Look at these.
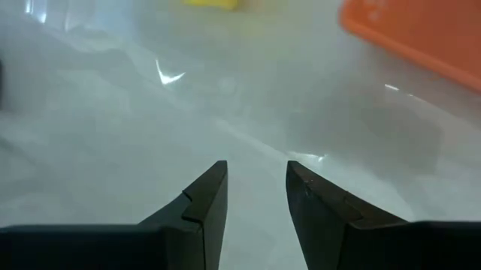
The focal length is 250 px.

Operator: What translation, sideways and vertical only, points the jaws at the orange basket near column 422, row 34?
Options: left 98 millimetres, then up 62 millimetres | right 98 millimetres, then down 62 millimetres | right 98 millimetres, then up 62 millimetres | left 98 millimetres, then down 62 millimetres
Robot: right 98 millimetres, then up 62 millimetres
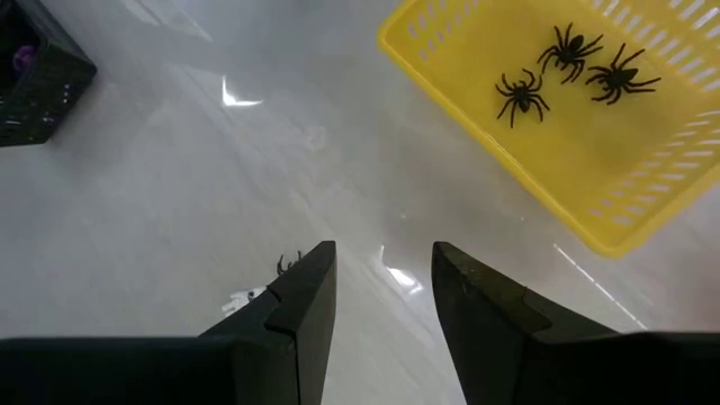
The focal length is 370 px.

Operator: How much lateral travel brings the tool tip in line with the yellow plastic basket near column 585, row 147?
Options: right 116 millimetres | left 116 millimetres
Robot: right 116 millimetres
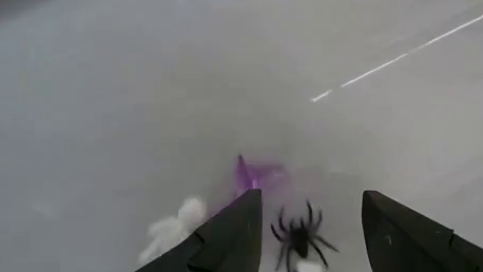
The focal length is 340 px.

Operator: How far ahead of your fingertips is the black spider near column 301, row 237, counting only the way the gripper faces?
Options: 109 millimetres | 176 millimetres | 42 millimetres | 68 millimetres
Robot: 42 millimetres
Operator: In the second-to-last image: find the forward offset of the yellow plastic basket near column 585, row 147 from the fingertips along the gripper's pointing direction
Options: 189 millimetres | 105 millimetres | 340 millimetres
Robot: 105 millimetres
